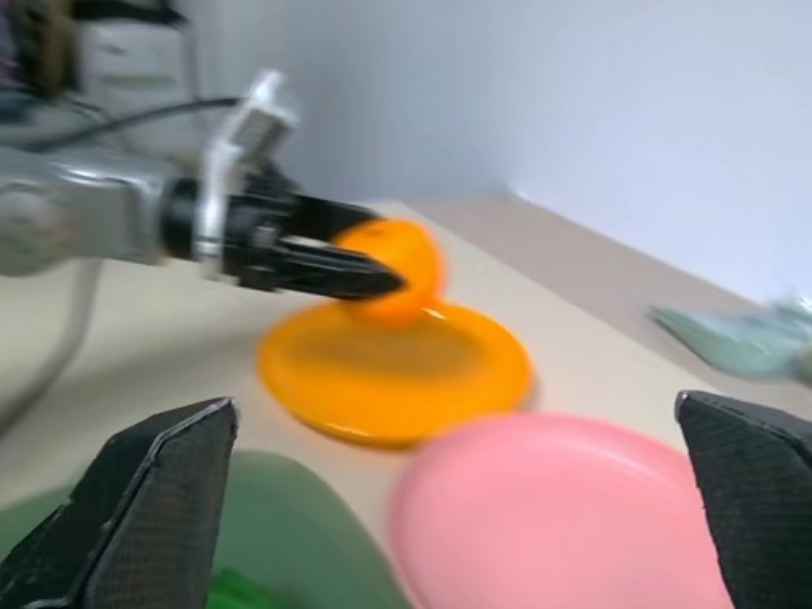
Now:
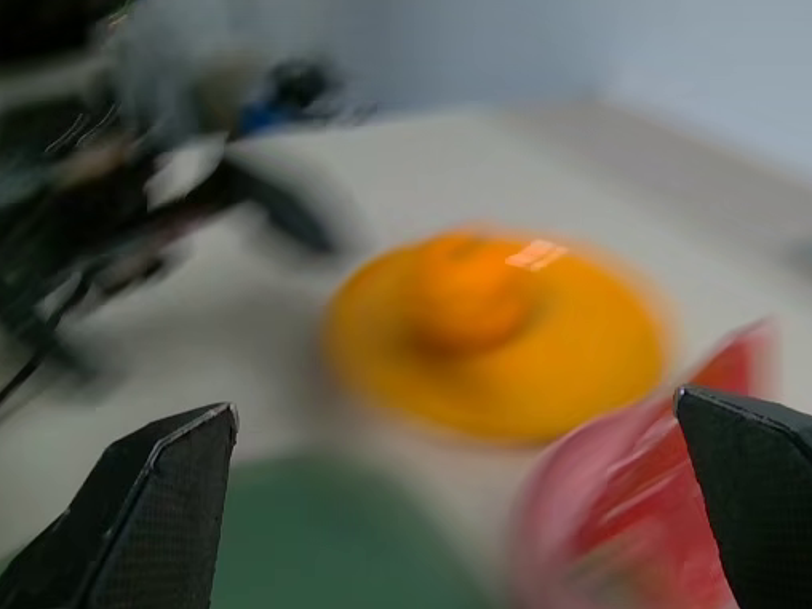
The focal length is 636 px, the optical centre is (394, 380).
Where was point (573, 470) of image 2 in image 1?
[448, 457]
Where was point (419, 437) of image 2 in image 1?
[331, 436]
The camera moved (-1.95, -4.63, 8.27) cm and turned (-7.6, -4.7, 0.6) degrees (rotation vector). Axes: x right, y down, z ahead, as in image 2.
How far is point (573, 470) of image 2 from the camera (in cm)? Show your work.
Match in image 1: (448, 457)
Lens distortion: small
Without the rotation = (448, 457) rotated by (7.6, 4.7, -0.6) degrees = (501, 372)
Disparity in y = 372 − 470 = -98 px
Pixels from centre = 372 − 380 = -8 px
Depth = (focal length × move down − pixels from centre × move ahead) ÷ disparity = (636 × (-4.63) − (-8) × 8.27) ÷ (-98) = (-2944.68 − (-66.16)) ÷ (-98) = -2878.52 ÷ (-98) = 29.4 cm
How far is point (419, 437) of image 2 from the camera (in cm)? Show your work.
Match in image 1: (331, 436)
Lens distortion: small
Without the rotation = (331, 436) rotated by (7.6, 4.7, -0.6) degrees = (384, 352)
Disparity in y = 352 − 437 = -85 px
Pixels from centre = 352 − 380 = -28 px
Depth = (focal length × move down − pixels from centre × move ahead) ÷ disparity = (636 × (-4.63) − (-28) × 8.27) ÷ (-85) = (-2944.68 − (-231.56)) ÷ (-85) = -2713.12 ÷ (-85) = 31.9 cm
